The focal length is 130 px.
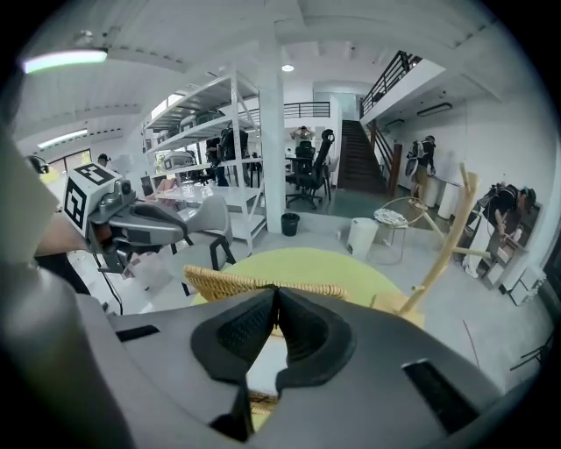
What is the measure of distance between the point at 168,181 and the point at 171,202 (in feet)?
1.647

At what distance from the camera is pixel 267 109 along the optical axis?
3.944ft

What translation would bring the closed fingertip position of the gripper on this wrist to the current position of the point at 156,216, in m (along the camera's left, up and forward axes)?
(0.166, 0.063, 0.039)

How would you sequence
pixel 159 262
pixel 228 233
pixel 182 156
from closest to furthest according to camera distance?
pixel 228 233 → pixel 159 262 → pixel 182 156

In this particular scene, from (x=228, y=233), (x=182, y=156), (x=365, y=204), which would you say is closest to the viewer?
(x=228, y=233)

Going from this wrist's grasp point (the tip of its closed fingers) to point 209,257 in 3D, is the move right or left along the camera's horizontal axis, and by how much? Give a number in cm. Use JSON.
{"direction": "left", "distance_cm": 47.6}

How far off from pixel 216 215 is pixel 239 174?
0.488 meters

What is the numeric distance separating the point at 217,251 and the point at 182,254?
277 mm

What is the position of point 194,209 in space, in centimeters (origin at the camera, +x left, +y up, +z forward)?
(175.1, 29.4, 242.6)

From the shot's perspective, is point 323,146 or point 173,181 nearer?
point 323,146

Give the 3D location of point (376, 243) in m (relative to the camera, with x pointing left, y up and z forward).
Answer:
(-1.305, -0.268, 1.539)

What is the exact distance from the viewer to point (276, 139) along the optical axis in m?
1.347

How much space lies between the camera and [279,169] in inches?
59.43

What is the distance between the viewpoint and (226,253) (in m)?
0.786

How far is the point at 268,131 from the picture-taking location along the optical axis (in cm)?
132.5

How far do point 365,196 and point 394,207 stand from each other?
60.7 centimetres

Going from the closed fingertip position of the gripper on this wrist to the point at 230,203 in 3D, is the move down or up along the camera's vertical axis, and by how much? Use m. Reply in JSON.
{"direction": "up", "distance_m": 0.269}

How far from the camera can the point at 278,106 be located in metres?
1.181

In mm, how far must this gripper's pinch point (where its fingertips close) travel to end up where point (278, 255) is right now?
366

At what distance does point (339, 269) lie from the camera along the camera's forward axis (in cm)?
38.8

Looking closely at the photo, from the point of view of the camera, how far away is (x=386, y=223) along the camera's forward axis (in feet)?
3.735

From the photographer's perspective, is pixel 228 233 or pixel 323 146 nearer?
pixel 228 233

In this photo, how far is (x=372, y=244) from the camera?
152.8cm

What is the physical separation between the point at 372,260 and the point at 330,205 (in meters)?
1.014

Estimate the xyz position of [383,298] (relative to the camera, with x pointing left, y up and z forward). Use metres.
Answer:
(-0.263, -0.190, 0.256)

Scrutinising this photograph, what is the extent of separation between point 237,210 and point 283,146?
122.7 centimetres

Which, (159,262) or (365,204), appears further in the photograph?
(365,204)
